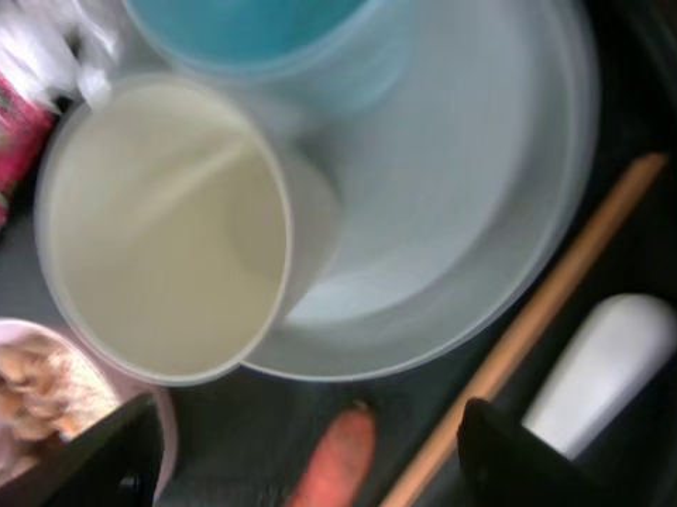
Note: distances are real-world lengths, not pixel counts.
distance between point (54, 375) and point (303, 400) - 0.11 m
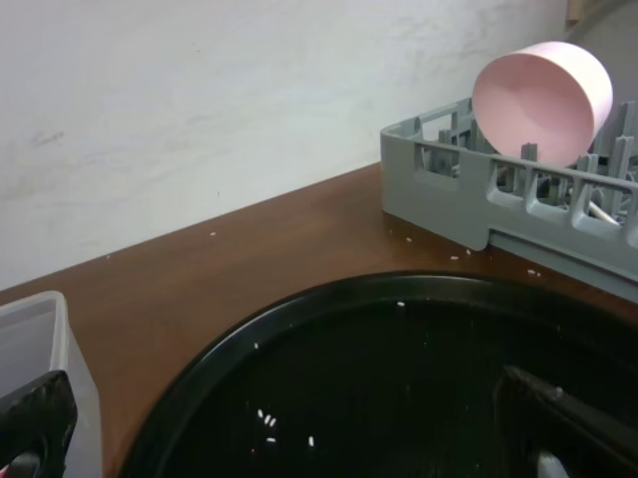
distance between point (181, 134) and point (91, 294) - 0.24 m
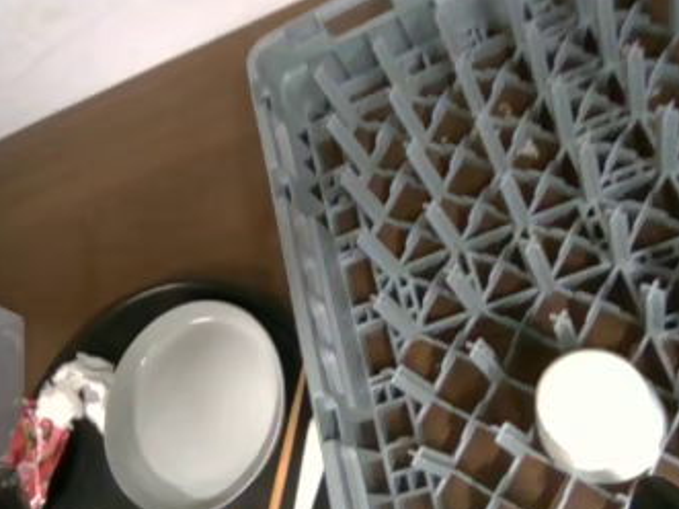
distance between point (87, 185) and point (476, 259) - 0.48 m
